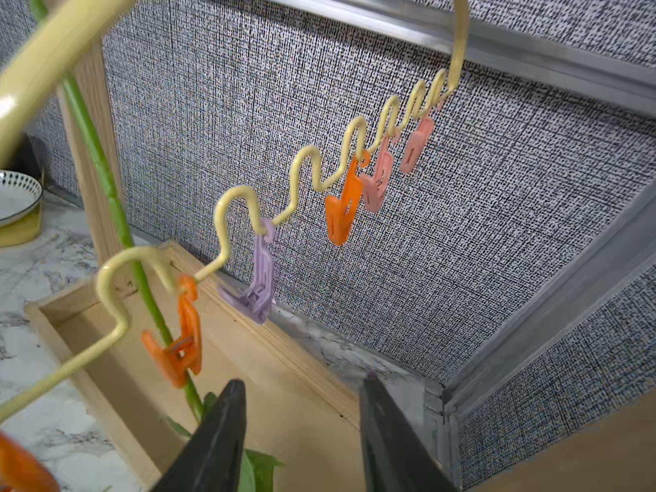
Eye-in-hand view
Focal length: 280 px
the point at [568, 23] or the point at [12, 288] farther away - the point at [12, 288]
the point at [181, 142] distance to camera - 48.2 centimeters
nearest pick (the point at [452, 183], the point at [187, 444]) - the point at [187, 444]
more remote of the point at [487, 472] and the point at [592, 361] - the point at [487, 472]
